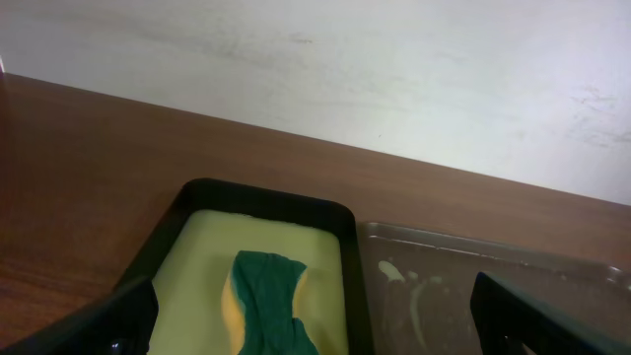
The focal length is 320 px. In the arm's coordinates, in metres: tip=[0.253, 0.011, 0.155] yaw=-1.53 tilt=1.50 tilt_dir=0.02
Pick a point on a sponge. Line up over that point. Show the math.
Sponge: pixel (266, 279)
Going straight down, the gripper lands: below the picture
Error right in the picture ≈ -0.011 m
Error up in the picture ≈ 0.125 m
Picture right, in the arm's axes = (cos(yaw), sin(yaw)) = (cos(-1.53), sin(-1.53)) = (0.041, -0.999)
Picture up, in the arm's axes = (-sin(yaw), cos(yaw)) = (0.999, 0.041)
Move = error right · picture right + error up · picture up = -0.011 · (0.041, -0.999) + 0.125 · (0.999, 0.041) = (0.124, 0.016) m
Target = tip + move = (0.253, 0.011) + (0.124, 0.016) = (0.377, 0.027) m
Length of the move = √(0.124² + 0.016²) = 0.125 m
Lined up before moving (within 0.02 m)? 0.125 ≥ 0.02, so no
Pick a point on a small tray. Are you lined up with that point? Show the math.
Small tray: pixel (432, 261)
Going straight down, the gripper lands: below the picture
Error right in the picture ≈ 0.182 m
Error up in the picture ≈ 0.219 m
Picture right, in the arm's axes = (cos(yaw), sin(yaw)) = (cos(-1.53), sin(-1.53)) = (0.041, -0.999)
Picture up, in the arm's axes = (-sin(yaw), cos(yaw)) = (0.999, 0.041)
Move = error right · picture right + error up · picture up = 0.182 · (0.041, -0.999) + 0.219 · (0.999, 0.041) = (0.226, -0.173) m
Target = tip + move = (0.253, 0.011) + (0.226, -0.173) = (0.479, -0.162) m
Length of the move = √(0.226² + (-0.173)²) = 0.285 m
Lined up (within 0.02 m)? 0.285 ≥ 0.02, so no
